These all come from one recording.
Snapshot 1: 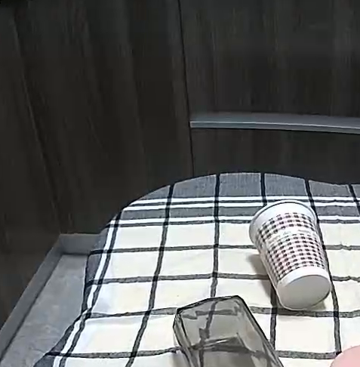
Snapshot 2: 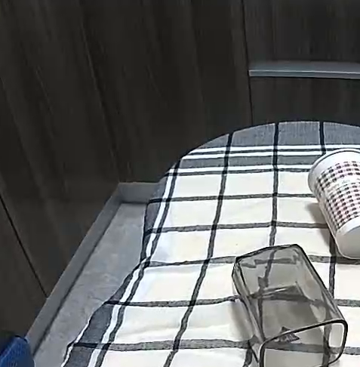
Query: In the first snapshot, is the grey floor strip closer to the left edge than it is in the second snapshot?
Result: Yes.
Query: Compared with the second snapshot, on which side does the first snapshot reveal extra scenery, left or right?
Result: Right.
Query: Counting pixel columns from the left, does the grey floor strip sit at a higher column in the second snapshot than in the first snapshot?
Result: Yes.
